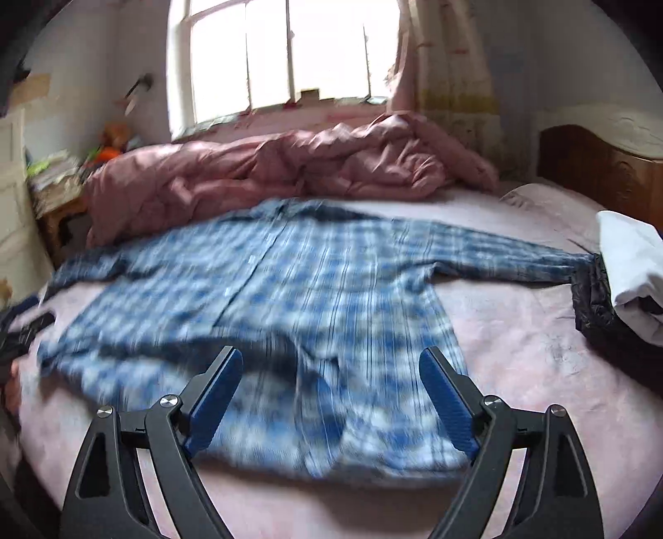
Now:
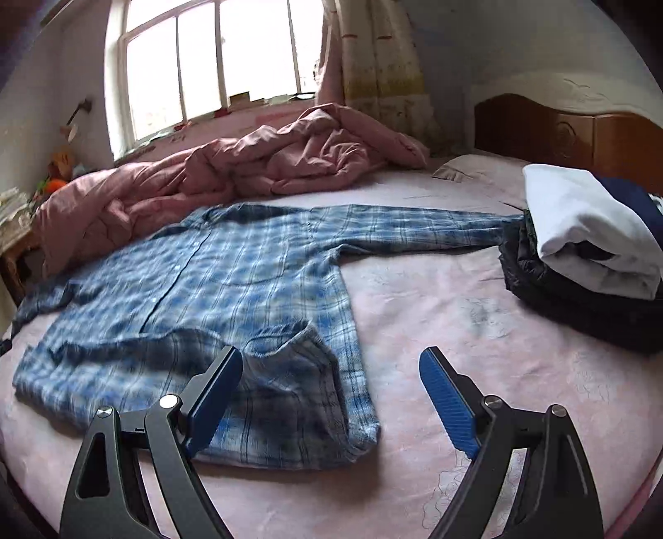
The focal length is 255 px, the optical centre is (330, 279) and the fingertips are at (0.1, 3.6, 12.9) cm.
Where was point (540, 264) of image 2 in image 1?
[609, 310]
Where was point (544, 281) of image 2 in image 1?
[610, 326]
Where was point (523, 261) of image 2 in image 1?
[595, 306]
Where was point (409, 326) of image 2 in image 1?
[502, 355]
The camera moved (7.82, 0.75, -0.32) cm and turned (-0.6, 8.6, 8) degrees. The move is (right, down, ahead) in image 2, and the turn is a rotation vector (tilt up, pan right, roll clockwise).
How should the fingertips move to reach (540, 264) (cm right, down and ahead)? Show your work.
Match in image 1: (609, 310)
Lens distortion: too large to triangulate
Estimated depth ≈ 21.9 cm
Right of the camera ≈ 24.1 cm
Down from the camera ≈ -1.7 cm
From the fingertips = (right, down, depth) - fingertips = (24.1, -1.7, 21.9) - (0.1, 3.6, 12.9) = (24.0, -5.3, 9.0) cm
Between the fingers? no
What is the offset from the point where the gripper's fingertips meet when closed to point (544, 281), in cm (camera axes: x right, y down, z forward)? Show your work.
Match in image 1: (610, 326)
Lens distortion: too large to triangulate
Estimated depth ≈ 20.6 cm
Right of the camera ≈ 23.5 cm
Down from the camera ≈ 0.2 cm
From the fingertips = (right, down, depth) - fingertips = (23.5, 0.2, 20.6) - (0.1, 3.6, 12.9) = (23.4, -3.4, 7.7) cm
Between the fingers? no
